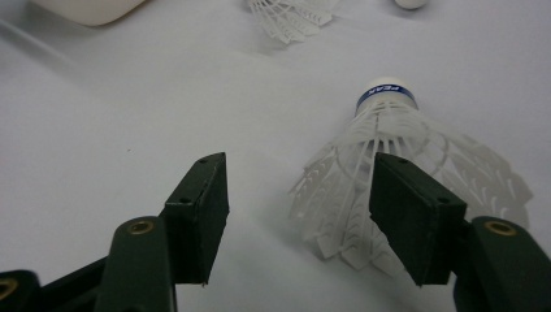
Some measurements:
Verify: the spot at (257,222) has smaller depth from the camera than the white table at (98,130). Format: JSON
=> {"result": true}
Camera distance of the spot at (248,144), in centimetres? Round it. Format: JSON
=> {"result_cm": 14}
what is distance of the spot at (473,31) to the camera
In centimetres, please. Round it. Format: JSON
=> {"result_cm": 16}
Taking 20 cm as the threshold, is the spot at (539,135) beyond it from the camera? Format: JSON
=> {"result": false}
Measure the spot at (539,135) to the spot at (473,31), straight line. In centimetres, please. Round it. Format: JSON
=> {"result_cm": 8}
